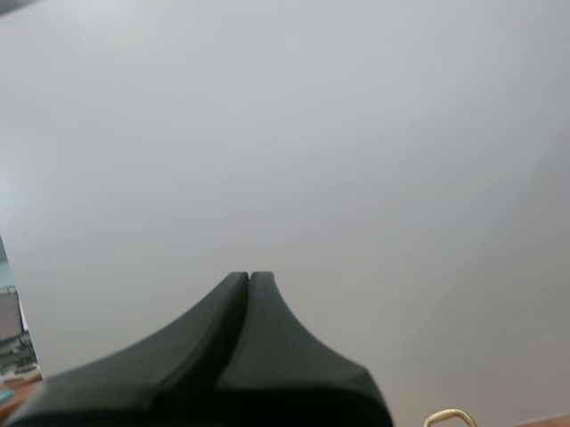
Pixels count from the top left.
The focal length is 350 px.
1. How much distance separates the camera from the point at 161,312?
around 50.9 cm
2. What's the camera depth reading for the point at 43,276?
around 53.3 cm
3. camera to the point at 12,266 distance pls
around 54.1 cm
